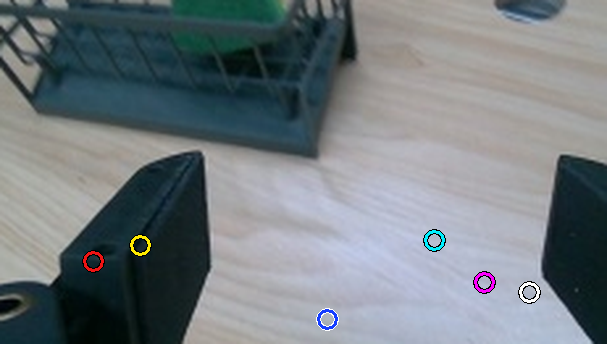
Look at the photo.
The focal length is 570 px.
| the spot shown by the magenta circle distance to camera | 0.290 meters |
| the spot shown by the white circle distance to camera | 0.282 meters |
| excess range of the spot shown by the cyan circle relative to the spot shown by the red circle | 0.239 meters |
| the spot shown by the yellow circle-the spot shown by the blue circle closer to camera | the spot shown by the yellow circle |
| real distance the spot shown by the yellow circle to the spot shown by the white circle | 0.253 meters |
